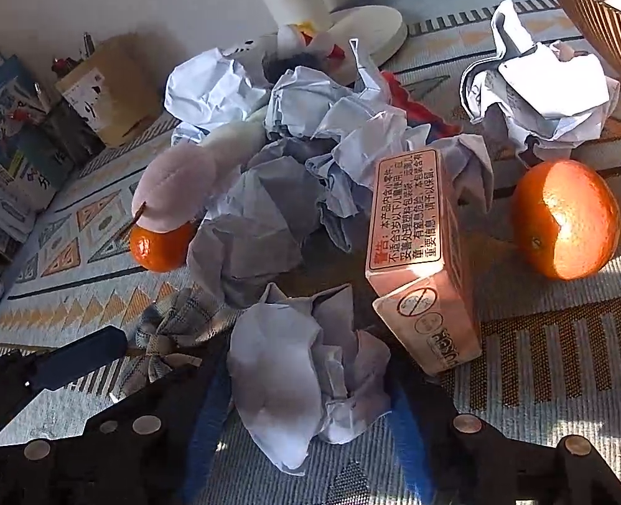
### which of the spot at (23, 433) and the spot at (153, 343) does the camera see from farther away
The spot at (23, 433)

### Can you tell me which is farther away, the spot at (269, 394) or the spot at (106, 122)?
The spot at (106, 122)

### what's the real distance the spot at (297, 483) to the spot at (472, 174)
12.0 cm

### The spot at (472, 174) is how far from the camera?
11.8 cm

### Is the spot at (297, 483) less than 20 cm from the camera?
Yes

